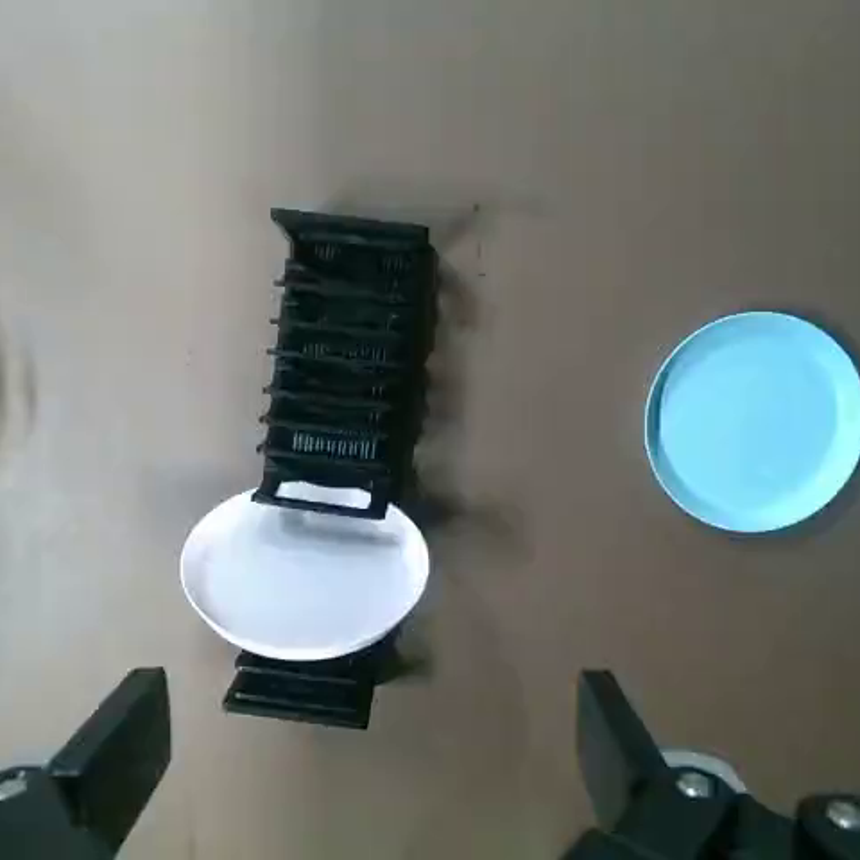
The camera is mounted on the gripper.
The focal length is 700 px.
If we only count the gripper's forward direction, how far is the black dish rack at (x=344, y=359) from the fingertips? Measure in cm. around 41.8 centimetres
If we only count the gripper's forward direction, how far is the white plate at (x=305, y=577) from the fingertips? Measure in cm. around 37.2 centimetres
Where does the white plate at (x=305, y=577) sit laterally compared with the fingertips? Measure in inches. left 3.1 inches
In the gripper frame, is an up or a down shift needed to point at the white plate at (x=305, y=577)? down
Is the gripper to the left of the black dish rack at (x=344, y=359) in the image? no
